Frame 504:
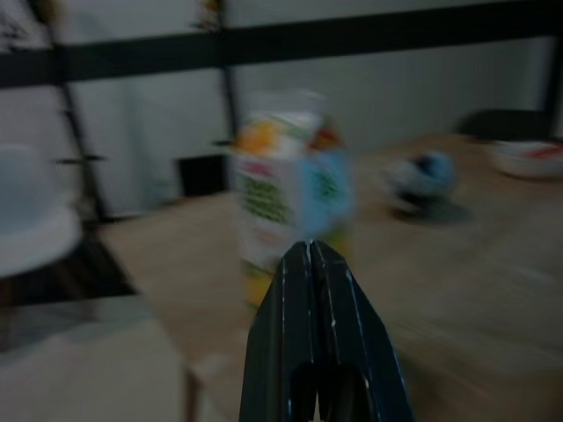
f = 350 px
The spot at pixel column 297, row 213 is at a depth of 247 millimetres.
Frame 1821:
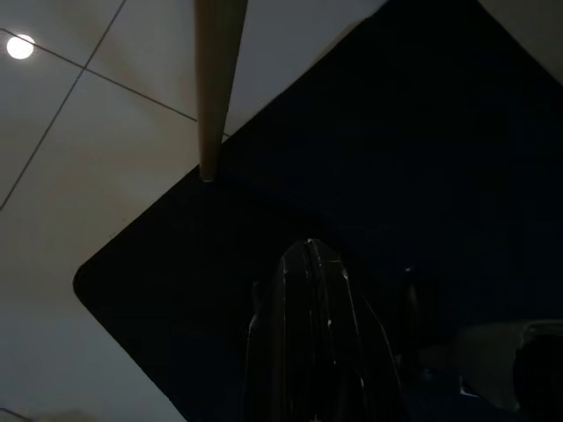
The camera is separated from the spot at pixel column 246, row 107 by 671 millimetres.
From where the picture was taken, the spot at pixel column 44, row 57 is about 663 millimetres away.
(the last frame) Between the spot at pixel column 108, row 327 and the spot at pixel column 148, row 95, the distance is 437 millimetres.
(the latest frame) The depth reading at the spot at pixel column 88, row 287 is 605 millimetres.
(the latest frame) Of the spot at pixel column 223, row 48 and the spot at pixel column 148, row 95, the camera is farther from the spot at pixel column 148, row 95.
